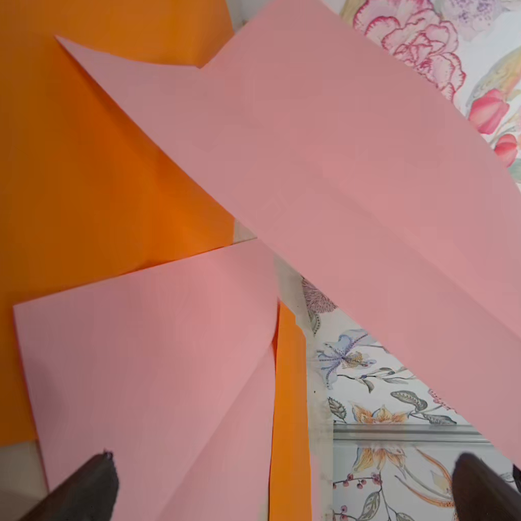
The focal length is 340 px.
| left or right from the gripper to the pink paper @ (148,361) | left |
| the pink paper @ (148,361) forward separation from the fingertips along the tool axis | 0.06 m |
